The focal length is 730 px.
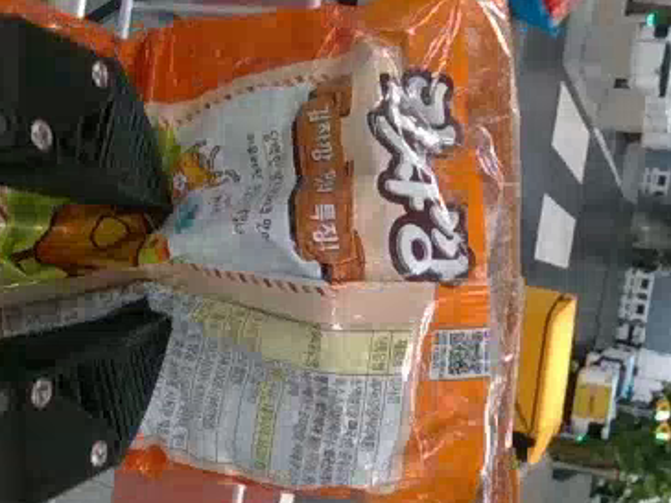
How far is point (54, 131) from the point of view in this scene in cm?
13.2

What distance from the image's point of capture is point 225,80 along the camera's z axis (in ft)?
0.544

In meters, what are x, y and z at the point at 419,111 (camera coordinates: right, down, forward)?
(0.019, -0.031, 0.159)

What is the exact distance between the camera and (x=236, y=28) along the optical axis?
0.557ft

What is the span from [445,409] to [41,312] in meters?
0.093

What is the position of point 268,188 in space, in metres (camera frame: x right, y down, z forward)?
(-0.014, -0.013, 0.157)

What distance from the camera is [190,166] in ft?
0.534

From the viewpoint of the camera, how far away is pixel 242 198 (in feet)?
0.519

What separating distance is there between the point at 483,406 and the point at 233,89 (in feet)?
0.308

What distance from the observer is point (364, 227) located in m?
0.155

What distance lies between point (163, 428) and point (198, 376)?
17 mm

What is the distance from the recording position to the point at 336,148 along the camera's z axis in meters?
0.155

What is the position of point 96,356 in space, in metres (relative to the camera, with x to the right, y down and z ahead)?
(-0.045, 0.020, 0.143)

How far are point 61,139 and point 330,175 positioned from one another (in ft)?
0.170

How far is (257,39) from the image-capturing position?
166 mm

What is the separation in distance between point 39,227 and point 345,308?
0.217 feet

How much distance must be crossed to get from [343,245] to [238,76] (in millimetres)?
46

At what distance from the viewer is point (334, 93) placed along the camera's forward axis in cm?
15.6
